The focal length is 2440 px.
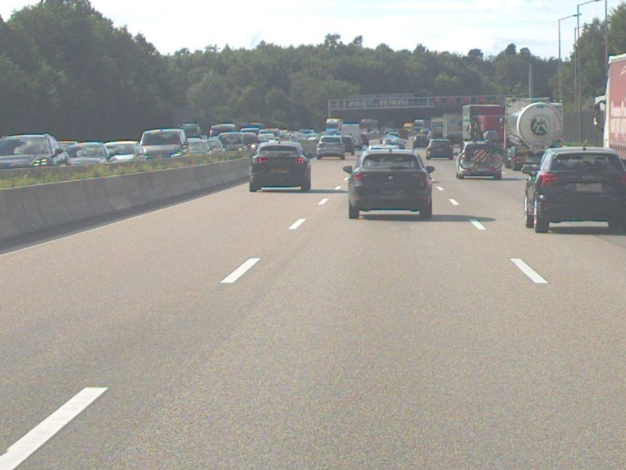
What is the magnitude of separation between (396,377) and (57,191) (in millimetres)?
27531

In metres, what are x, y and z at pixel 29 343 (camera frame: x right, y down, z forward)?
(-2.15, 0.82, 18.65)

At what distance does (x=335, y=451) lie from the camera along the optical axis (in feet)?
40.3

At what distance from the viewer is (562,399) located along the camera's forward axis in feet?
48.3

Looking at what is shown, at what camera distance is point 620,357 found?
57.0ft

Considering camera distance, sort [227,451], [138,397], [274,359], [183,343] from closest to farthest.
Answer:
[227,451]
[138,397]
[274,359]
[183,343]

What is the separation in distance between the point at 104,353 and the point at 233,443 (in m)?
5.35

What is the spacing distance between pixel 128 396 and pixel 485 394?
86.6 inches

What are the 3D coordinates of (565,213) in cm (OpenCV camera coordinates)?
(436, -36, 4197)

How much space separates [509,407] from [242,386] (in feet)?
6.60

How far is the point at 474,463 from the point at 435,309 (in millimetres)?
10978

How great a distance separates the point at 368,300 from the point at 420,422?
10387mm

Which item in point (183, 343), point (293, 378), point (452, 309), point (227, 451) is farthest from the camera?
point (452, 309)

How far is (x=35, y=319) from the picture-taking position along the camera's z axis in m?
21.2

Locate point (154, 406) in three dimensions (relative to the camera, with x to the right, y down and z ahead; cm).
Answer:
(-93, 99, 1432)

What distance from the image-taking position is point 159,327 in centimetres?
2045

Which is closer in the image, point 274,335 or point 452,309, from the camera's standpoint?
point 274,335

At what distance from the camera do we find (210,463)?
39.0ft

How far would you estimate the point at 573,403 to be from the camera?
14.5 metres

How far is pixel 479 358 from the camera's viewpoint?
17505mm

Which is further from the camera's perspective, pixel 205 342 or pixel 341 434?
pixel 205 342

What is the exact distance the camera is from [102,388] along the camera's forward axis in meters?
15.3

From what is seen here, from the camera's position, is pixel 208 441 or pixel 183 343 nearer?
pixel 208 441
